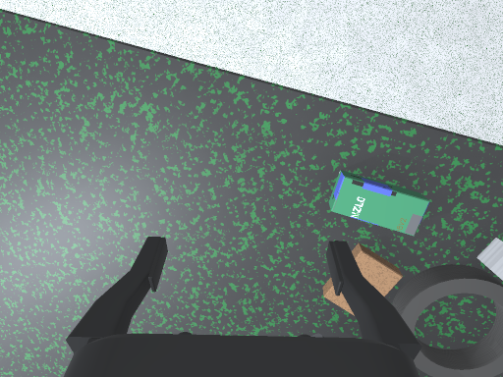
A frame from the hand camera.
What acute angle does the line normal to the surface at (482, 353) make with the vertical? approximately 90°
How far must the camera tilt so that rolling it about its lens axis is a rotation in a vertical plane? approximately 73°
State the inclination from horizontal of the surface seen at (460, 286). approximately 0°
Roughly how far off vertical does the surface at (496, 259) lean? approximately 0°
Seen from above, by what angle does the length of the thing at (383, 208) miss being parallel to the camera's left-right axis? approximately 15°
